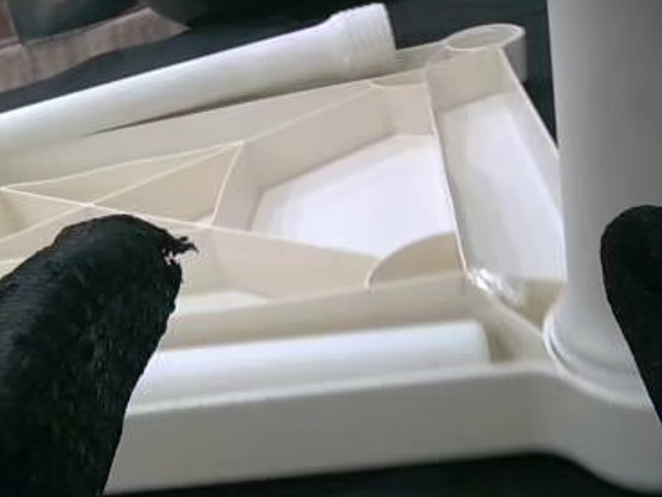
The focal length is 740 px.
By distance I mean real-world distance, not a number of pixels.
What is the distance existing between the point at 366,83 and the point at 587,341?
26.0 centimetres

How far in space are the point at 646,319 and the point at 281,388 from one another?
129 millimetres

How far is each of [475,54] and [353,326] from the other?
23.9cm

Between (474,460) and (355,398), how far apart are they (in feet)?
0.13

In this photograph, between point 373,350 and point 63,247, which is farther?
point 373,350

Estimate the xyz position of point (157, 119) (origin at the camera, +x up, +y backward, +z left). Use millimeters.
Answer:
(80, -448, 108)

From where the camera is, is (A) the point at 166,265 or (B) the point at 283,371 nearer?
(A) the point at 166,265

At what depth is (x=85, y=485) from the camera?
77 millimetres

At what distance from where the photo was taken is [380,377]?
0.651ft

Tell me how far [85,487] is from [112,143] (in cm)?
38.8

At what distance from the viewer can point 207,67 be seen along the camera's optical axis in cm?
44.0

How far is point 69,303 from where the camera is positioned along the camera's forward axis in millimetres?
74

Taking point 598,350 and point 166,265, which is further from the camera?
point 598,350

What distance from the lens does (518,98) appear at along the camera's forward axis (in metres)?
0.37

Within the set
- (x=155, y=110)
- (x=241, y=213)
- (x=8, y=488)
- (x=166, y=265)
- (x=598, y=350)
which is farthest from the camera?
(x=155, y=110)

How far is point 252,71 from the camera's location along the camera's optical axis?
1.448 feet

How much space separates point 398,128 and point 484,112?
0.158 ft

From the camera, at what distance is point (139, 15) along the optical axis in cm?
101.0

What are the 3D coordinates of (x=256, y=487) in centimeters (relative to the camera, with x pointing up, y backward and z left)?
(-6.9, -21.7, 2.1)

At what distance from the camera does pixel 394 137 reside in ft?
1.31

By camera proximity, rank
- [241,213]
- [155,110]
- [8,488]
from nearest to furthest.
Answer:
[8,488], [241,213], [155,110]

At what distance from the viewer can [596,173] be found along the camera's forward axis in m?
0.16

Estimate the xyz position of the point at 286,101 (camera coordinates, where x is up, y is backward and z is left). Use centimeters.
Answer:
(8.7, -42.4, 2.6)
